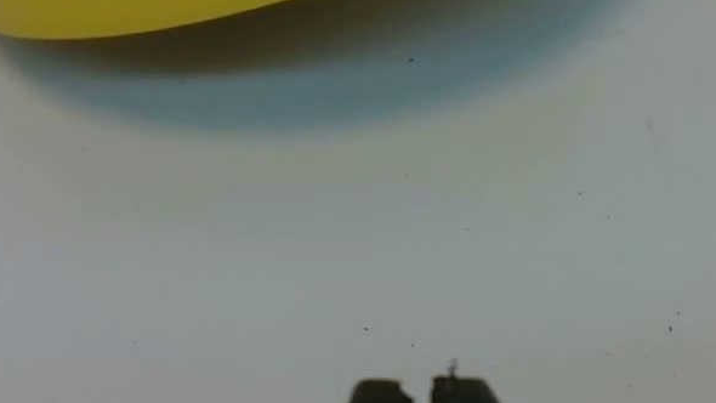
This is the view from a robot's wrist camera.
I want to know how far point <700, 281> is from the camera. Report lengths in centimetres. 31.1 cm
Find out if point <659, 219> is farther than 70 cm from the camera no
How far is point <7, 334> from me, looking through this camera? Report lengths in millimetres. 317 mm
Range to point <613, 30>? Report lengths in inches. 16.0 in
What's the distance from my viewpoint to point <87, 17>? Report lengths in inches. 13.5 in
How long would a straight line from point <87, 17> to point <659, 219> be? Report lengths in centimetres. 18.6 cm
